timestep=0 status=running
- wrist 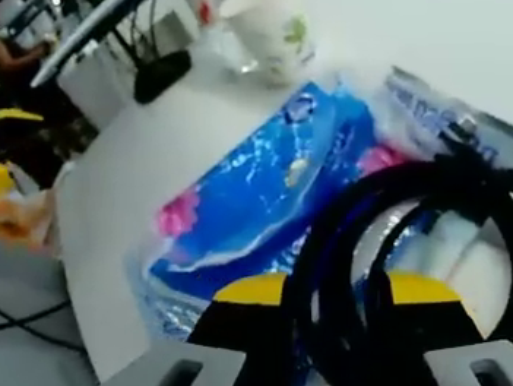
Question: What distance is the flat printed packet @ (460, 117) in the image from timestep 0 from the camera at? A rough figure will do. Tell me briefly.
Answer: Somewhere near 12 centimeters.

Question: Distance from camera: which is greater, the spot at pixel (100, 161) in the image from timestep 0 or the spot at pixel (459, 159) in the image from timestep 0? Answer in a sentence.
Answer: It's the spot at pixel (100, 161) in the image from timestep 0.

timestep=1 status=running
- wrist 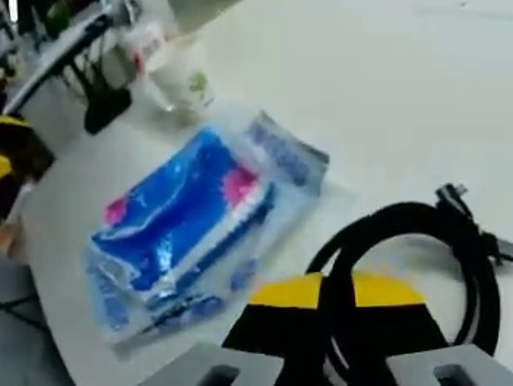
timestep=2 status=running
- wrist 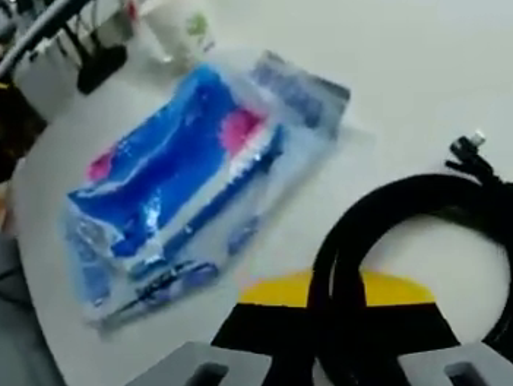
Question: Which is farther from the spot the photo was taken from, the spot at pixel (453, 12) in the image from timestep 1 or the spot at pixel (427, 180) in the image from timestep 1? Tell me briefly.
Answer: The spot at pixel (453, 12) in the image from timestep 1.

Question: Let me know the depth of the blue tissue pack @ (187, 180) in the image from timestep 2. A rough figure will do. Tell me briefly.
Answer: Close to 18 centimeters.

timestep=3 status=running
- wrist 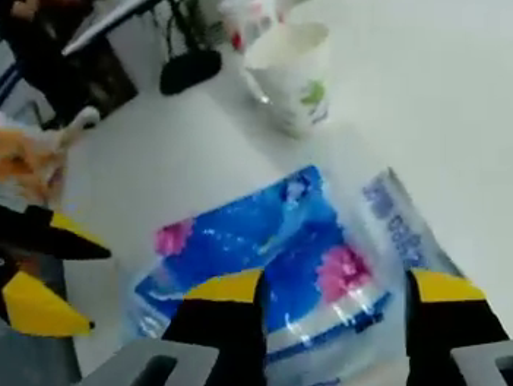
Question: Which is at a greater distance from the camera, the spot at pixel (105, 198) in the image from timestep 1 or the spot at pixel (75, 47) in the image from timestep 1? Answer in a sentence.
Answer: The spot at pixel (75, 47) in the image from timestep 1 is the farther one.

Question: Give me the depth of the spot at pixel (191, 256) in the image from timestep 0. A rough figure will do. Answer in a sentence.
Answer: The spot at pixel (191, 256) in the image from timestep 0 sits about 14 centimeters away.

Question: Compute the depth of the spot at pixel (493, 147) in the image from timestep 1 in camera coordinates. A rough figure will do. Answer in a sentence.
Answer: The spot at pixel (493, 147) in the image from timestep 1 sits about 16 centimeters away.

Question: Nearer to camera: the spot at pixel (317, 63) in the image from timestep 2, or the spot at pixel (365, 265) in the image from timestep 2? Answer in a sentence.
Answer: It's the spot at pixel (365, 265) in the image from timestep 2.

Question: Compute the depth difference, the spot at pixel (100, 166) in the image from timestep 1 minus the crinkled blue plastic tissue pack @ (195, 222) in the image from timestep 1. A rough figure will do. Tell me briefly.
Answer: Estimated 16 centimeters.

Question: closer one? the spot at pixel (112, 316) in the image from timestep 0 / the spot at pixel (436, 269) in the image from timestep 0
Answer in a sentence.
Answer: The spot at pixel (436, 269) in the image from timestep 0 is closest.

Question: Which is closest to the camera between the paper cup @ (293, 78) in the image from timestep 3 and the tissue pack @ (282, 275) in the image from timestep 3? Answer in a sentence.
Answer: The tissue pack is the nearer one.

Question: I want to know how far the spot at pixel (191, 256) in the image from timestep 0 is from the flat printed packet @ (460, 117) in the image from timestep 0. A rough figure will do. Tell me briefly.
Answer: About 14 centimeters, straight-line.

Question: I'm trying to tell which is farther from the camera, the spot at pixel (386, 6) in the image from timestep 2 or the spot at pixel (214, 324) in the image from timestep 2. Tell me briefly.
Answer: the spot at pixel (386, 6) in the image from timestep 2

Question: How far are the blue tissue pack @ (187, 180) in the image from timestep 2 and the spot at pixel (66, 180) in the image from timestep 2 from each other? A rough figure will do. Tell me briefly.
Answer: approx 20 centimeters

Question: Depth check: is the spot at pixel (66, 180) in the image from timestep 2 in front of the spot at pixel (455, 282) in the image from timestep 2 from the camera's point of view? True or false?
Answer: false

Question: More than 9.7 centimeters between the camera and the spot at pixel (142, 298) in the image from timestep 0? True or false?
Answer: true

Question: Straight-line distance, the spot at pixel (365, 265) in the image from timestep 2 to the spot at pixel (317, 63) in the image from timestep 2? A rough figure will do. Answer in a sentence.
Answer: It comes to 16 centimeters.

